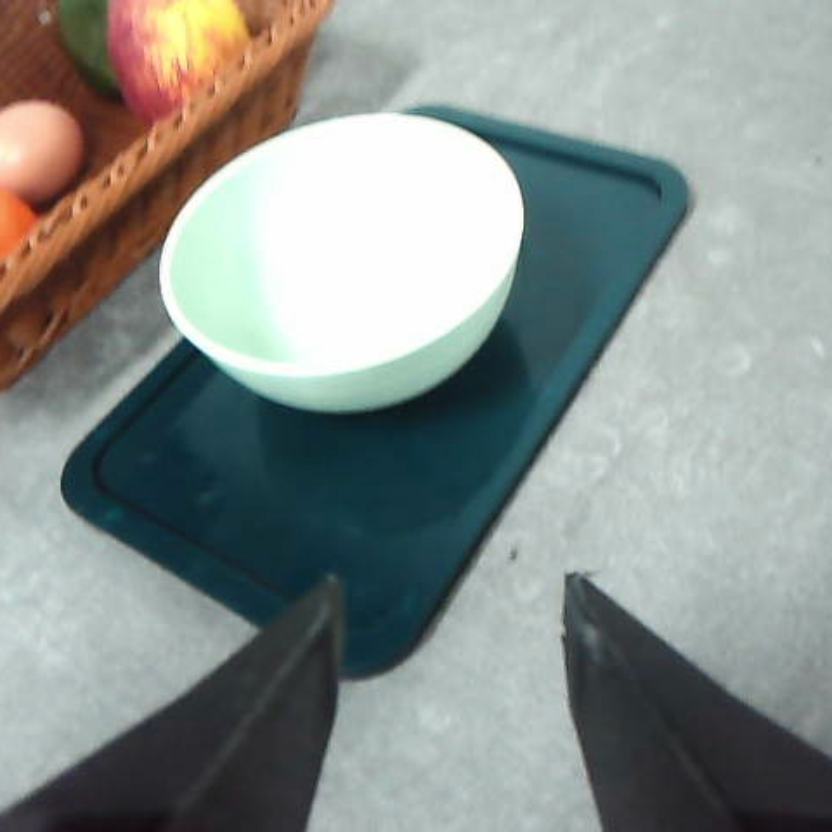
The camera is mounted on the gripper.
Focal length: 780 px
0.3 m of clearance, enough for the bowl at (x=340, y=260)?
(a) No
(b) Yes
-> b
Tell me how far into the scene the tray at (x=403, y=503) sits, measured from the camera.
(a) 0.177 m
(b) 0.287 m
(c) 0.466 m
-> b
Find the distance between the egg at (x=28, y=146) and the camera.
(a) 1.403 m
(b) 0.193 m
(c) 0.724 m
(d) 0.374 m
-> d
